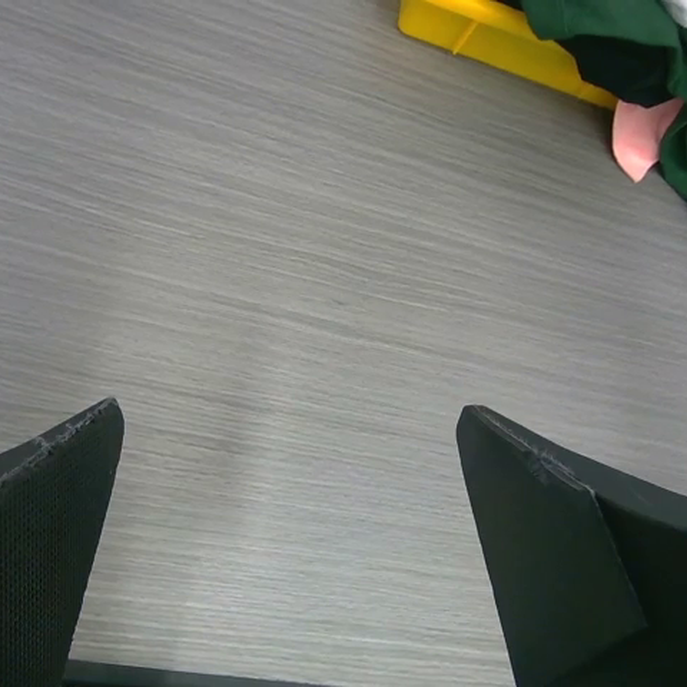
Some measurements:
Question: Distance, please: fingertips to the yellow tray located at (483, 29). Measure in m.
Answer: 0.411

